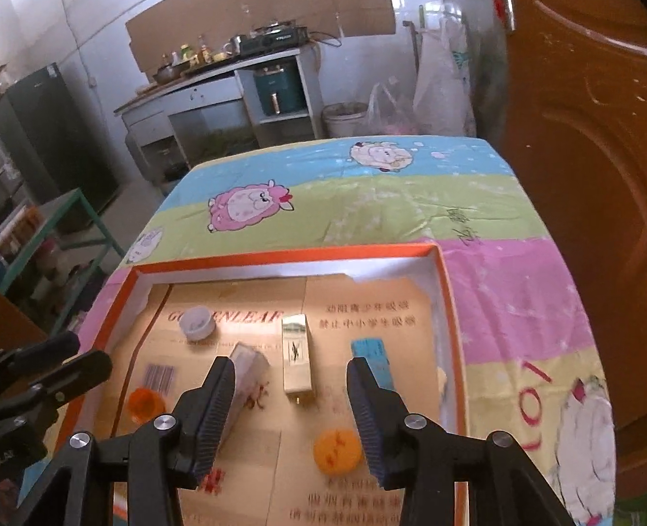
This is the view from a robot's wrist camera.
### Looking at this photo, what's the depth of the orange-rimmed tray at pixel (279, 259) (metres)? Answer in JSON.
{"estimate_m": 0.249}

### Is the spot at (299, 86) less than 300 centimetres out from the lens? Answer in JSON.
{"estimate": true}

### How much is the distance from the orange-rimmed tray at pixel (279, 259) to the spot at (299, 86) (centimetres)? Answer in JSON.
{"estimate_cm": 145.6}

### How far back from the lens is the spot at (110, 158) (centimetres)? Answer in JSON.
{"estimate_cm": 212.9}

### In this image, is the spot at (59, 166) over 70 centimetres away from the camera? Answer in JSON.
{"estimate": true}

